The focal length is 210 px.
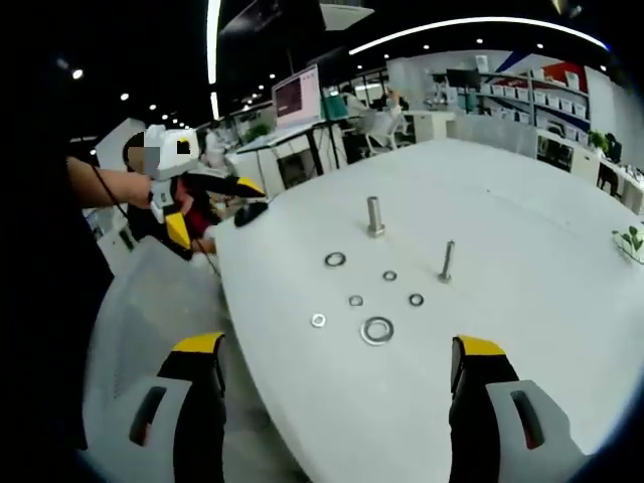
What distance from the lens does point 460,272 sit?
246 mm

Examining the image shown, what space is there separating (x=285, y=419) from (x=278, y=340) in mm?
96

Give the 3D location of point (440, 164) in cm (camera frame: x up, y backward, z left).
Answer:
(26.6, -59.0, -35.7)

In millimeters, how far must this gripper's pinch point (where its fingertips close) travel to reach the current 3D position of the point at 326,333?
106

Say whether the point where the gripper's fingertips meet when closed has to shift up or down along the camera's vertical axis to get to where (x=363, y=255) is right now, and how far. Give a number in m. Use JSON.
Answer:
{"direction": "up", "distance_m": 0.049}

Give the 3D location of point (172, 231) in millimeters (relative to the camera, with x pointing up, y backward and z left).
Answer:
(14, -167, 153)

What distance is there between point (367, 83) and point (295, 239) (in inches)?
169.71

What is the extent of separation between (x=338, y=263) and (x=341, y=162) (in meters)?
2.144

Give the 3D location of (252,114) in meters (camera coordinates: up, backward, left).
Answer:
(2.745, -3.598, 1.615)

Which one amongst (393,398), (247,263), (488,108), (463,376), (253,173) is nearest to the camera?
(463,376)

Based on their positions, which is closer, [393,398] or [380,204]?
[393,398]

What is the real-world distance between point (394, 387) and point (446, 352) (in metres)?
0.062

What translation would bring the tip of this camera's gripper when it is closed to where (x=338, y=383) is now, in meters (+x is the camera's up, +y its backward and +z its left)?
(-0.069, -0.048, -0.004)

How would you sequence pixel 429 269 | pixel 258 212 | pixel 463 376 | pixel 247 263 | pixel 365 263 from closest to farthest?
pixel 463 376 < pixel 429 269 < pixel 365 263 < pixel 247 263 < pixel 258 212

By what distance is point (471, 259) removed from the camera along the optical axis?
0.846 ft

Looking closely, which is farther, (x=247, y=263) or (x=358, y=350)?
(x=247, y=263)

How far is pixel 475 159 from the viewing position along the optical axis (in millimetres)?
600

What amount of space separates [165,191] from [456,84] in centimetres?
391.0

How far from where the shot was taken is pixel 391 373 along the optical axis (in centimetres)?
17.1

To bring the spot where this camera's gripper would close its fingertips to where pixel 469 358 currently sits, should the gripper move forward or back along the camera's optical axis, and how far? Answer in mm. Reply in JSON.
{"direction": "back", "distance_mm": 56}

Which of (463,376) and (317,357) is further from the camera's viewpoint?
(317,357)

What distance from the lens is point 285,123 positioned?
85.6cm

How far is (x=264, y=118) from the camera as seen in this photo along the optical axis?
365.1 cm

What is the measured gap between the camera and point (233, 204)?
107.46 inches

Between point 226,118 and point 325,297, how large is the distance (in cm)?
474.8

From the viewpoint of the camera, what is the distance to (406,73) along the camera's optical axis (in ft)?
9.431

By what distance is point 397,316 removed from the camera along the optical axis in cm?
22.2
